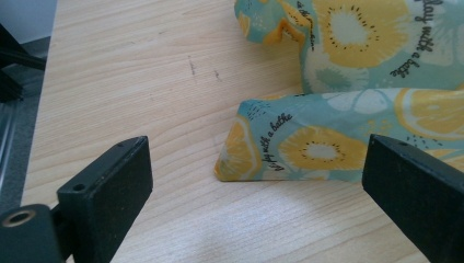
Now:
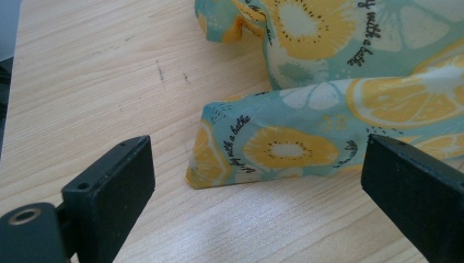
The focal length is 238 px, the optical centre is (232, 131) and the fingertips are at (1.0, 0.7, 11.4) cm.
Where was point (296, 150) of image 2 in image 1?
[329, 152]
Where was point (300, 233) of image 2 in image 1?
[323, 234]
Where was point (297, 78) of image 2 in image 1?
[333, 84]
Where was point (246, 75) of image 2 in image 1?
[276, 78]
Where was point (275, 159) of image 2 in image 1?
[306, 159]
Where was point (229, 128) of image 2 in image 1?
[268, 125]
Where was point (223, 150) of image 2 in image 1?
[259, 145]
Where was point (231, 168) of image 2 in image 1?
[262, 164]
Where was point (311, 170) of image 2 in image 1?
[338, 174]
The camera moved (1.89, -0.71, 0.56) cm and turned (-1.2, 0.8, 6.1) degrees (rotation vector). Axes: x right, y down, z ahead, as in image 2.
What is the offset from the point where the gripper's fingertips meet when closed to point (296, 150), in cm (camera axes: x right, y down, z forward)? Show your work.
Match in image 1: (329, 152)
Lens distortion: small
With the camera's turn undone = (329, 152) rotated by (1.2, -0.8, -6.1) degrees = (326, 137)
Parallax in x = 326 - 296 = 30 px
Pixels from centre = 326 - 232 = 94 px
Depth = (focal length * move right - pixels from centre * move ahead) / parallax = (238 * 1.89 - 94 * 0.56) / 30 = (449.82 - 52.64) / 30 = 397.18 / 30 = 13.2 cm
Right of the camera = (x - centre x) * depth / focal length = (296 - 232) * 13.2 / 238 = 3.5 cm
Down from the camera = (y - centre y) * depth / focal length = (150 - 131) * 13.2 / 238 = 1.1 cm
From the fingertips = (right, down, depth) - fingertips = (3.5, 1.1, 13.2) - (1.0, 0.7, 11.4) = (2.5, 0.4, 1.8) cm
Between the fingers? no
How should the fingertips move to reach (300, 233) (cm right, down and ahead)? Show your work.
Match in image 1: (323, 234)
Lens distortion: small
With the camera's turn undone = (323, 234) rotated by (1.2, -0.8, -6.1) degrees = (328, 218)
Parallax in x = 328 - 300 = 28 px
Pixels from centre = 328 - 232 = 96 px
Depth = (focal length * move right - pixels from centre * move ahead) / parallax = (238 * 1.89 - 96 * 0.56) / 28 = (449.82 - 53.76) / 28 = 396.06 / 28 = 14.1 cm
Right of the camera = (x - centre x) * depth / focal length = (300 - 232) * 14.1 / 238 = 4.0 cm
Down from the camera = (y - centre y) * depth / focal length = (233 - 131) * 14.1 / 238 = 6.0 cm
From the fingertips = (right, down, depth) - fingertips = (4.0, 6.0, 14.1) - (1.0, 0.7, 11.4) = (3.0, 5.3, 2.7) cm
Between the fingers? no
